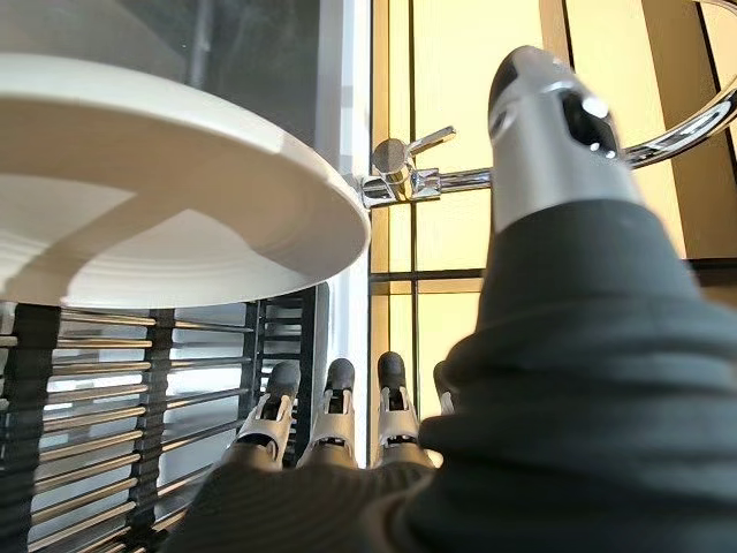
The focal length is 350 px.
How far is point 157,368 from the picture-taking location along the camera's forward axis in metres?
0.280

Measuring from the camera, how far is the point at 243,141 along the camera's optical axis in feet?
0.276

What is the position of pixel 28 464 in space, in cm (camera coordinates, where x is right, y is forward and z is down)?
(-18.6, 19.6, 10.5)

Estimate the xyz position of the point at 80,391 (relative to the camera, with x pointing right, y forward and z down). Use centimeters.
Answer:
(-17.9, 22.6, 7.2)

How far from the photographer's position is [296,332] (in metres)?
0.361

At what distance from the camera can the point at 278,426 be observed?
107 mm

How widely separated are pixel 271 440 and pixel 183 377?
24.5cm

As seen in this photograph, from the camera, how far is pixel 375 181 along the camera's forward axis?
1.344 ft

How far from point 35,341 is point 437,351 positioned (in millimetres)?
409

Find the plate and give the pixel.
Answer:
(151, 196)

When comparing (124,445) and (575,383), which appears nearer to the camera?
(575,383)

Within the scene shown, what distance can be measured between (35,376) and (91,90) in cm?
21.3

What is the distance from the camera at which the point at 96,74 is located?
0.068m

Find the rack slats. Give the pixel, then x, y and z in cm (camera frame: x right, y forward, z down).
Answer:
[93,393], at (-17.6, 23.4, 7.6)

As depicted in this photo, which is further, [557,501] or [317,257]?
[317,257]

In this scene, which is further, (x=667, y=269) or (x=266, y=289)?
(x=266, y=289)

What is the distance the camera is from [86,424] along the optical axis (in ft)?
0.752

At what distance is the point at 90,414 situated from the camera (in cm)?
23.1

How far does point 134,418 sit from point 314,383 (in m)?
0.150
